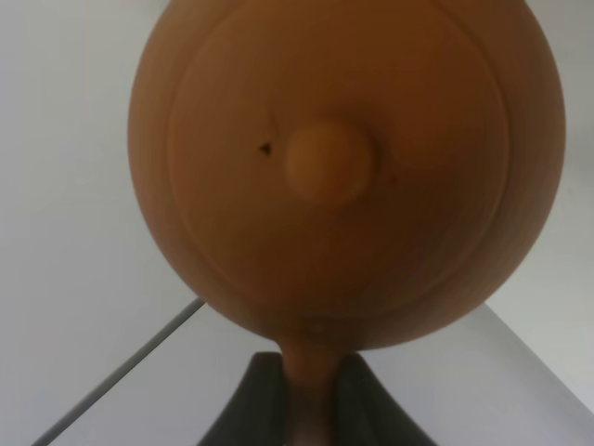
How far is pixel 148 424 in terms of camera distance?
0.262 meters

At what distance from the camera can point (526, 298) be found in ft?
0.716

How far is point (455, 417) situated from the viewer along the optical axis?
0.805ft

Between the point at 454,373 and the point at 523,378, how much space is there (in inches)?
1.08

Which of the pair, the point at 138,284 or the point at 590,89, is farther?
the point at 138,284

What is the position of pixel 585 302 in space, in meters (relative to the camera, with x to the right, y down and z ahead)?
(0.104, 0.029, 0.205)

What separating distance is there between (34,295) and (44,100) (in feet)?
0.278

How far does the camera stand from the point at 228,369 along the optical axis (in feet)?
0.862

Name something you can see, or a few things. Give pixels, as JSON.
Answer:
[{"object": "teapot lid", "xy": [329, 163]}]

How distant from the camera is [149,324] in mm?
258

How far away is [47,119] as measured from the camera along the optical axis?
0.235 m

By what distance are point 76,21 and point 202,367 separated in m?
0.157

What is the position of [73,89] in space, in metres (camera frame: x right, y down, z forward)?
(-0.091, -0.054, 0.232)

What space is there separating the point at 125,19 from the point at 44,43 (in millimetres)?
34

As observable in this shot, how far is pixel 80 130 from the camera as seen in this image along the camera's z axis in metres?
0.237

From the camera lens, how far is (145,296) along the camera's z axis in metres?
0.255

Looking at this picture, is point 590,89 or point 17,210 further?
point 17,210
